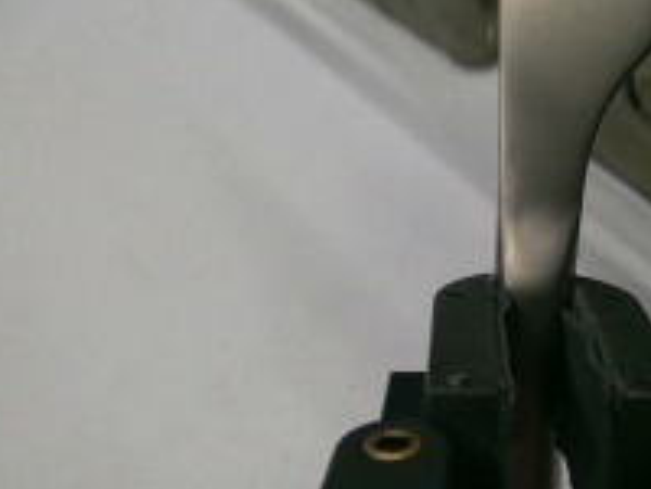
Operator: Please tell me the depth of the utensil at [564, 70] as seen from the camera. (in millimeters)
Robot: 86 mm.
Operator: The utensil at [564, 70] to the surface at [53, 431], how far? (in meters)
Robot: 0.167 m.
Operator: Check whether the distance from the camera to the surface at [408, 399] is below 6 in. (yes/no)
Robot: Yes.
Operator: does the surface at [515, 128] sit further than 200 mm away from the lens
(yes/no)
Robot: No.
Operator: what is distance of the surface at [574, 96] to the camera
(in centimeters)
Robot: 8.7 cm.
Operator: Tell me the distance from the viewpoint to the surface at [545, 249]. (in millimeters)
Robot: 92 mm.
